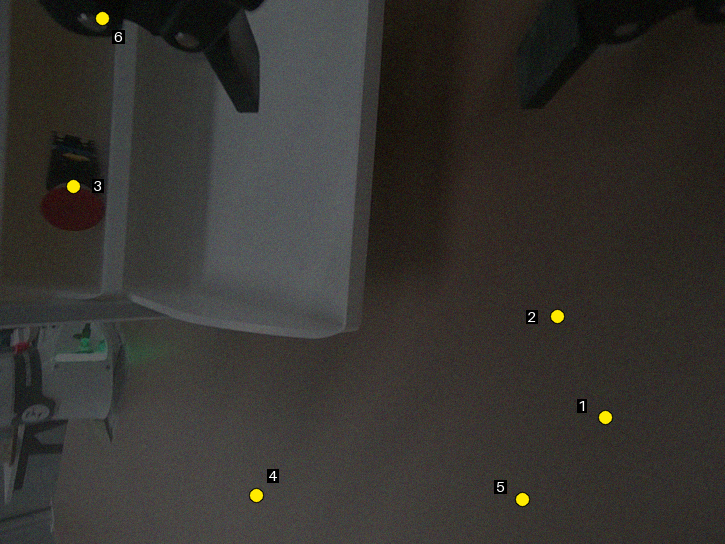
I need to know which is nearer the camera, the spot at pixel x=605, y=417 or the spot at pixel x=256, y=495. spot at pixel x=605, y=417
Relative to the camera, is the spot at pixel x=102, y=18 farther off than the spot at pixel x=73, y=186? No
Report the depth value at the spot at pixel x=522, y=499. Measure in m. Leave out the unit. 0.236
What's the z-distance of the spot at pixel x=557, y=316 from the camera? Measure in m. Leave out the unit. 0.227
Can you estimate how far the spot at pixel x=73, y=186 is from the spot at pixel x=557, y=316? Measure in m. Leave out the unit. 0.315
